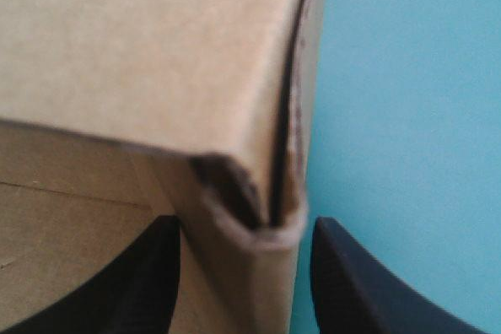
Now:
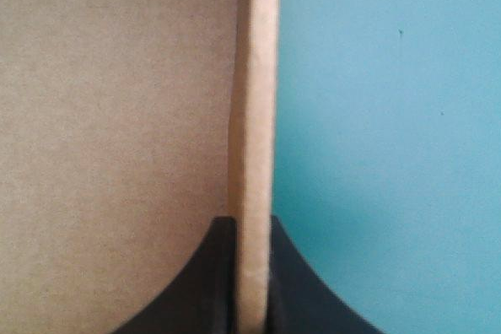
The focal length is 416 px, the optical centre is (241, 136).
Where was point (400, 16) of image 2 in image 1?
out of view
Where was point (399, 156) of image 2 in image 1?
[403, 28]
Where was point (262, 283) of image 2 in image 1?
moved
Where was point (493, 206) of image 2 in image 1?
[471, 57]
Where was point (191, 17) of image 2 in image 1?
out of view
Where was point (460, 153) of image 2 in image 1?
[446, 23]
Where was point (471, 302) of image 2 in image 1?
[458, 125]
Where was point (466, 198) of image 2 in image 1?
[452, 53]
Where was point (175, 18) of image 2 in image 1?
out of view
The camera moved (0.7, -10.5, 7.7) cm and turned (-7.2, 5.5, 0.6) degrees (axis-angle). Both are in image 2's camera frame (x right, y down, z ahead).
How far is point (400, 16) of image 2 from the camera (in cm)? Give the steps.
Same point in image 1: out of view, so can't triangulate
Estimated depth ≈ 17.1 cm
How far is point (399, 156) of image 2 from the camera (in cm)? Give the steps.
Same point in image 1: (403, 28)
Lens distortion: small
Corrected for the turn = (403, 28) rotated by (7.2, -5.5, -0.6) degrees = (363, -27)
Shift in y = -27 - 156 = -183 px
Pixels from centre = -27 - 136 = -163 px
Depth = (focal length × move down - pixels from centre × move ahead) / shift = (416 × (-10.5) - (-163) × 7.7) / (-183) = (-4368 - (-1255.1)) / (-183) = -3112.9 / (-183) = 17.0 cm
